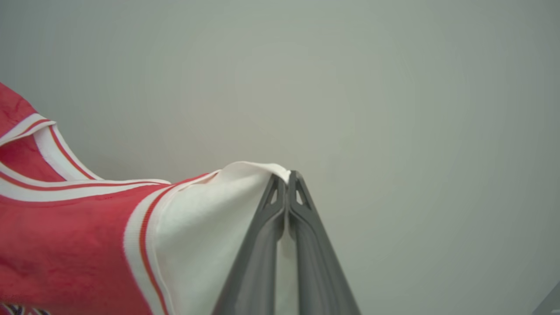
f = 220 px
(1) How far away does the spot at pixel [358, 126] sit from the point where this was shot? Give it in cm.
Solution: 31.3
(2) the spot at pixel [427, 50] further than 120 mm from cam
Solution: yes
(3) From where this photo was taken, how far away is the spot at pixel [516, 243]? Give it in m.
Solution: 0.298
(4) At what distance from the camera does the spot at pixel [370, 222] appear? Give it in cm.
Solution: 34.0
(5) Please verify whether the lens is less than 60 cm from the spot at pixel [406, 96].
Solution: yes
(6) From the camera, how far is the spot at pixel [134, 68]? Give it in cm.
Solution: 35.6
